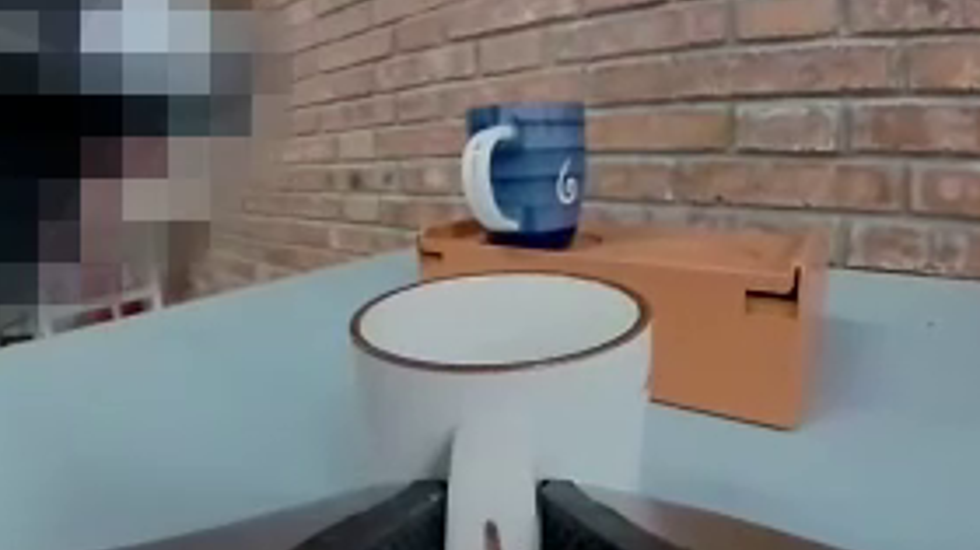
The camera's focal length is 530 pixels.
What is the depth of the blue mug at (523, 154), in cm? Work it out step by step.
True span ≈ 8.3 cm
Edges: (523, 103), (523, 243)
Apparent span = 243 − 103 = 140 px
Distance = focal length × true span ÷ apparent span = 530 × 8.3 ÷ 140 = 31.4 cm
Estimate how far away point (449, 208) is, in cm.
82.4
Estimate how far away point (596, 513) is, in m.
0.091
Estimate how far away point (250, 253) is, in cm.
130.5
